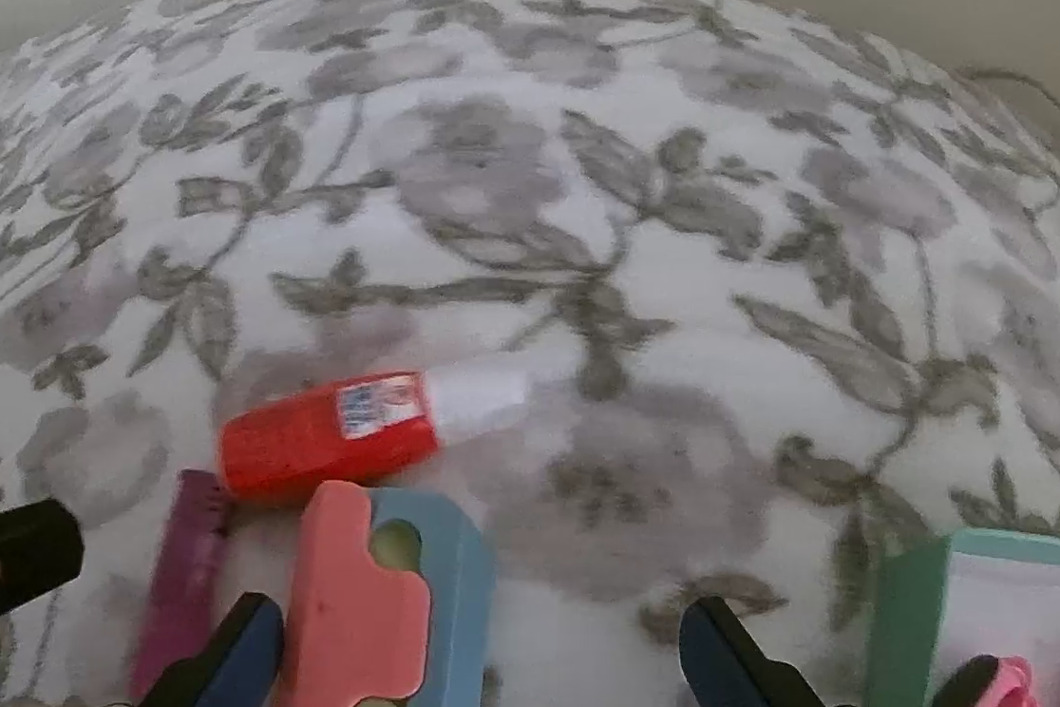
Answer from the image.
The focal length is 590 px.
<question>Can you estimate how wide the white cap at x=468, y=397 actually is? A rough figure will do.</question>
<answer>Around 2 centimeters, I'd say.</answer>
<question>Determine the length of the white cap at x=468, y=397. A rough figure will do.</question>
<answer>I make the white cap at x=468, y=397 about 3 centimeters.</answer>
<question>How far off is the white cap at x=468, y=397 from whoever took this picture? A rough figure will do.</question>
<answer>14 centimeters or so.</answer>
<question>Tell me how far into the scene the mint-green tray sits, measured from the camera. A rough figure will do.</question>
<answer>Roughly 10 centimeters.</answer>
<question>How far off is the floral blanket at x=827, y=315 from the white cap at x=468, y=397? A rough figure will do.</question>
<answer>Somewhere around 11 centimeters.</answer>
